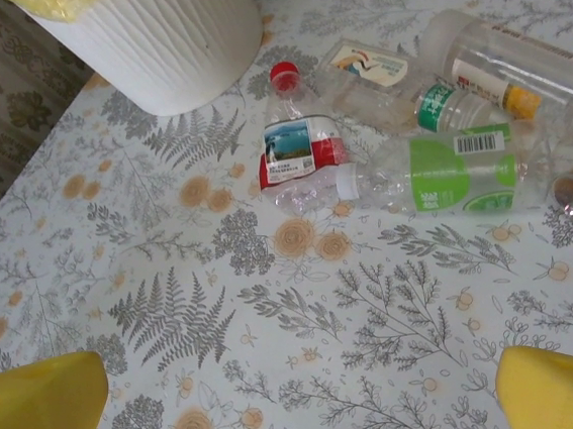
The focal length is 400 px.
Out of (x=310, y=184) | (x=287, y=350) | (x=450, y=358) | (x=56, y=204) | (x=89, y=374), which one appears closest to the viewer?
(x=89, y=374)

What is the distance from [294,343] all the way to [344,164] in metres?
0.162

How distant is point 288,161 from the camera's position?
0.382 m

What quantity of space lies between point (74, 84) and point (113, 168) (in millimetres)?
300

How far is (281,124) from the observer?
388mm

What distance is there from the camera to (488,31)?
33.2 centimetres

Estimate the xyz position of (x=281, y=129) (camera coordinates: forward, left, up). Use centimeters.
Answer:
(38.7, 0.5, 8.3)

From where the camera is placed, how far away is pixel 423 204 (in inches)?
12.27

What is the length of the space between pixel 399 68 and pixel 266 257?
0.698ft

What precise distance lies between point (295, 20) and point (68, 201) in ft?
1.303

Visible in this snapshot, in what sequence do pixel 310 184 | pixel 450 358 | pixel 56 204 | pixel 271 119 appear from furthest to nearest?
pixel 56 204 → pixel 271 119 → pixel 310 184 → pixel 450 358

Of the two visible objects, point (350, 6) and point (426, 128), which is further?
point (350, 6)

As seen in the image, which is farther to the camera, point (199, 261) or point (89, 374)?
point (199, 261)

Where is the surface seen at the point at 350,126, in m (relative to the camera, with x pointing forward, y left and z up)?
(0.415, -0.067, 0.092)

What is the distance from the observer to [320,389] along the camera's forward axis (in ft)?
1.017

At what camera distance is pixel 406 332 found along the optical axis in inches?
11.95

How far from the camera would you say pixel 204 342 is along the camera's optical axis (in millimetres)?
369

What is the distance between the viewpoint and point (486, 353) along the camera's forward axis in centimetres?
27.6

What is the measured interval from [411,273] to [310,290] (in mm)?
89

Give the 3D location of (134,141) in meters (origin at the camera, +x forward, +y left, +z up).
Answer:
(0.550, 0.209, 0.100)

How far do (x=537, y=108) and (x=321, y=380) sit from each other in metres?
0.275

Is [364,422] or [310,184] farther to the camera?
[310,184]

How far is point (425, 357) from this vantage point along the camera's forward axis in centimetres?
29.0
